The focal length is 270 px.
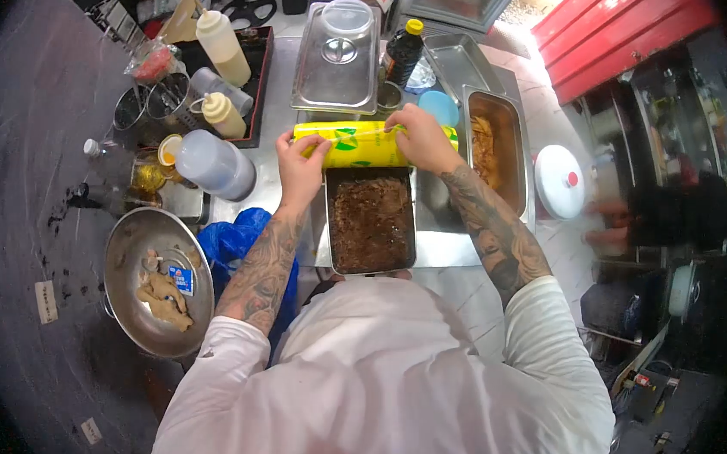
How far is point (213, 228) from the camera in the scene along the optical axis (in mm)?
435

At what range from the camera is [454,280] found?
144.8 cm

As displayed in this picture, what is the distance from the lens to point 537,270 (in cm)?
31.1

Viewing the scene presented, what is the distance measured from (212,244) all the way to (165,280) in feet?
0.724

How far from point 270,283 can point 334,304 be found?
10.3cm

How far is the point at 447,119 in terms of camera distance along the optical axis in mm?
552

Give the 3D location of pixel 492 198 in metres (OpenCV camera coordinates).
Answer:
(0.189, -0.041, 0.354)

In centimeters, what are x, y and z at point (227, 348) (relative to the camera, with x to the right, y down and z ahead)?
(-16.9, 15.5, 27.4)

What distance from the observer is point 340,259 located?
1.914 ft

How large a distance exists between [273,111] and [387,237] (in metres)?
0.438

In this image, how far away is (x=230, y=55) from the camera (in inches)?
17.67

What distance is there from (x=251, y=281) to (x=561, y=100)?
2.494m

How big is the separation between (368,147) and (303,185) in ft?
0.464

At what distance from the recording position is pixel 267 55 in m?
0.556

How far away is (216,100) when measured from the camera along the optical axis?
41.7cm

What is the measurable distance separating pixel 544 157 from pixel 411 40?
639mm

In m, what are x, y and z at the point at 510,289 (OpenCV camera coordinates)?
(0.216, 0.095, 0.339)

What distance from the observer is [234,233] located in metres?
0.461
